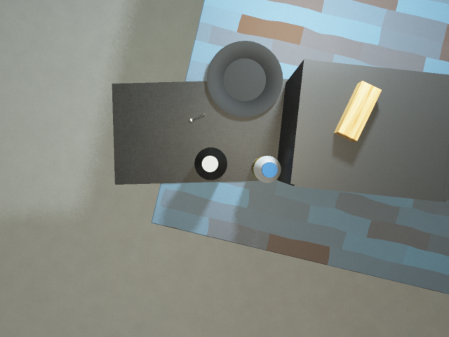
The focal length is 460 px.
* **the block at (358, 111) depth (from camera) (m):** 0.762
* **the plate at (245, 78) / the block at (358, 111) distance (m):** 0.334
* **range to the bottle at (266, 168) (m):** 0.883
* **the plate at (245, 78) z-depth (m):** 1.026
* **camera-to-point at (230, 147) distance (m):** 1.033
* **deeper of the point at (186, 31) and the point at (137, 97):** point at (186, 31)
